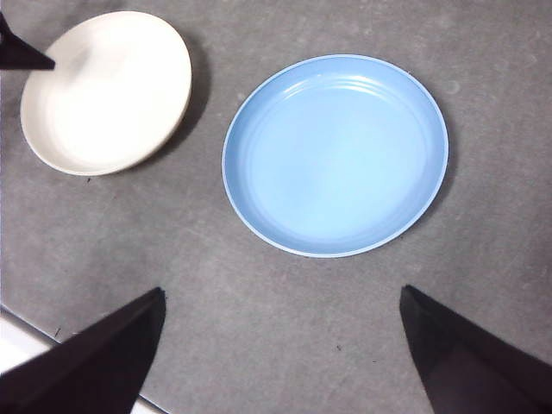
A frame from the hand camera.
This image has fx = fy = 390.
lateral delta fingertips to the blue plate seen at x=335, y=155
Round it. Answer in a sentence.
The horizontal offset in the image from the tool tip to the blue plate seen at x=335, y=155 is 0.05m right.
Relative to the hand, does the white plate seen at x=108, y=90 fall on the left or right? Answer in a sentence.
Relative to the end effector, the white plate seen at x=108, y=90 falls on the left.
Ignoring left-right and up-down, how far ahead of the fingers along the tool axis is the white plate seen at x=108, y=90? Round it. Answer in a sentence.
The forward distance from the fingertips along the approach axis to the white plate seen at x=108, y=90 is 0.36m.
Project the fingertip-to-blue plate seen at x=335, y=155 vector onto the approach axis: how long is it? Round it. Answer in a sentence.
The fingertips would draw even with the blue plate seen at x=335, y=155 after a forward move of 0.26m.
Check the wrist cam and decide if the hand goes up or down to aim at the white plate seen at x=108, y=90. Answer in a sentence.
To aim directly at the white plate seen at x=108, y=90, the end effector must shift, in its own camera frame, up.
